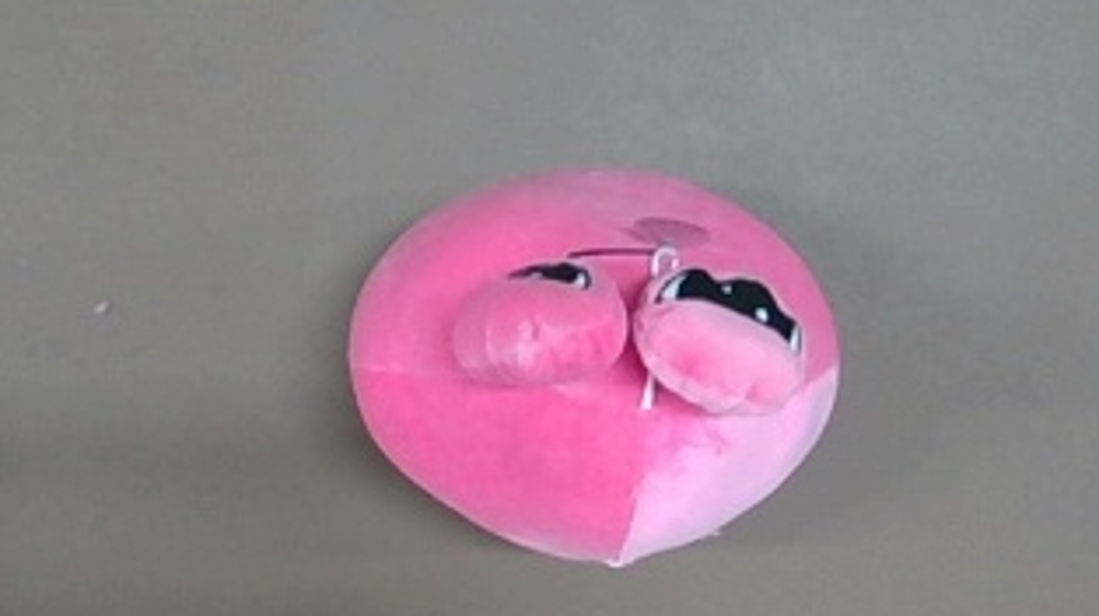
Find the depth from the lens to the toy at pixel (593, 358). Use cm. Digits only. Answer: 41.5
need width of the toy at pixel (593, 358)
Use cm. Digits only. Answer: 17.6
